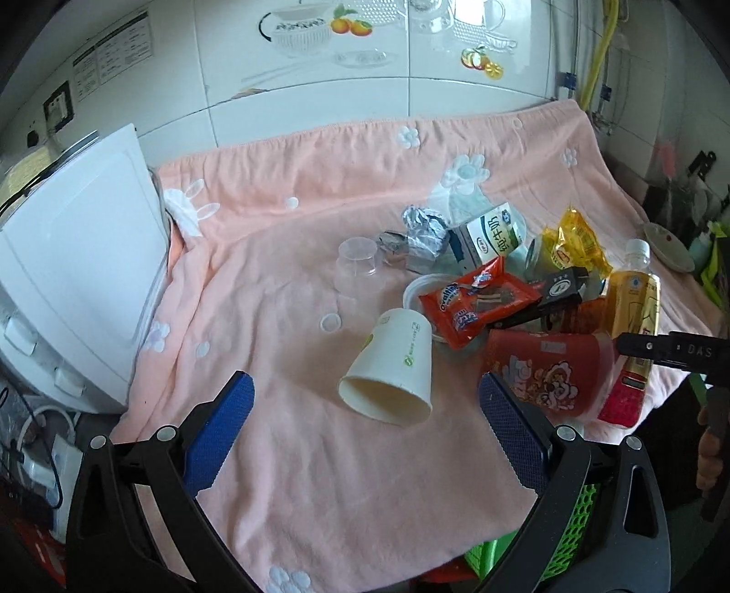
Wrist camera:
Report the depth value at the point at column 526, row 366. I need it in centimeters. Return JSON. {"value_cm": 19.5}
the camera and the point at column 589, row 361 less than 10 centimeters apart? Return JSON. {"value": false}
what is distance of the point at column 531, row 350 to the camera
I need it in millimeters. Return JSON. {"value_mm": 197}
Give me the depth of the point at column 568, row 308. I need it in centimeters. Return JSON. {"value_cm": 21.8}
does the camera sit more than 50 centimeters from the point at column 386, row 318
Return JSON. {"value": false}
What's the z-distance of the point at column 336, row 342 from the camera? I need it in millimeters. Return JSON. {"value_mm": 284}
